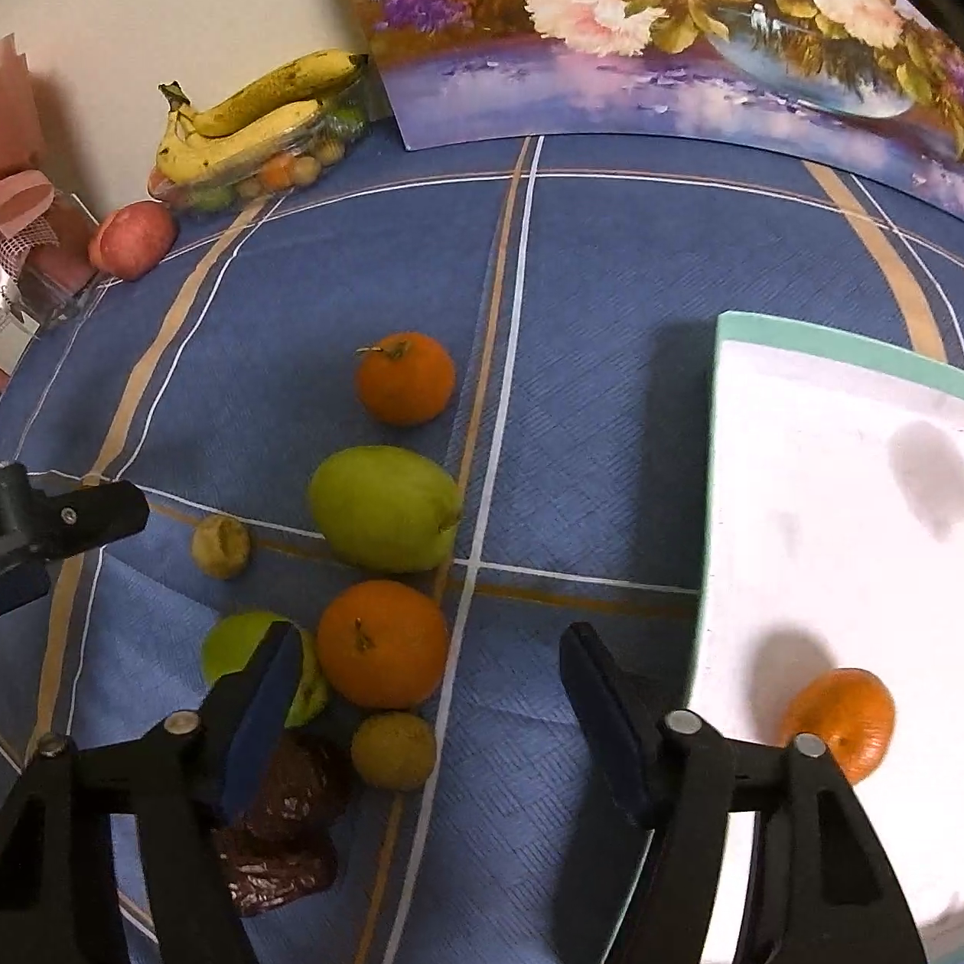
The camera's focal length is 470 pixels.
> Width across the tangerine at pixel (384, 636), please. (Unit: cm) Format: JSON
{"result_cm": 3.8}
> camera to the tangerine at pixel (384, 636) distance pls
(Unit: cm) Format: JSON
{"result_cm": 12.4}
